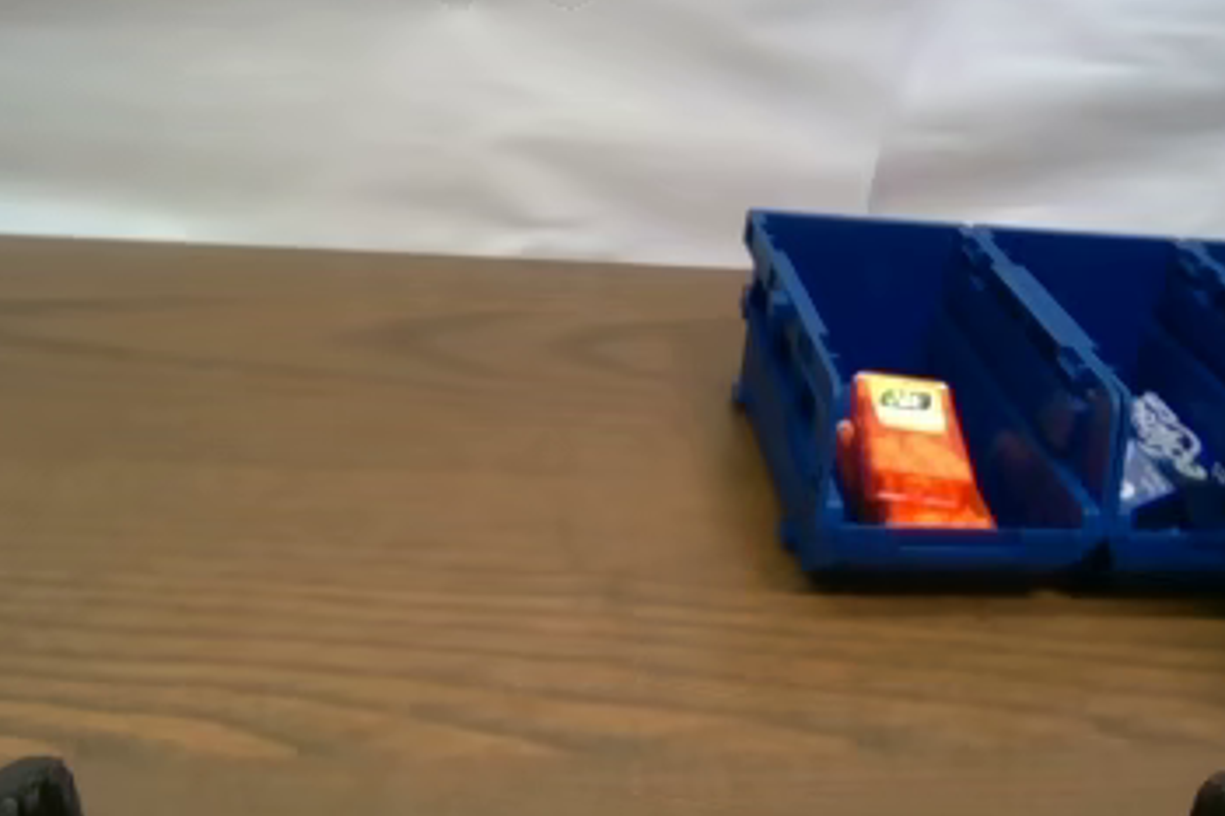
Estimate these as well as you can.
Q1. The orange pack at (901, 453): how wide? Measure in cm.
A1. 4.3 centimeters

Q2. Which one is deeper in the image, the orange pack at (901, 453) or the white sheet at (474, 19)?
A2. The white sheet

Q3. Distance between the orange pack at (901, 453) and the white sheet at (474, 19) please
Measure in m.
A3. 0.310 meters

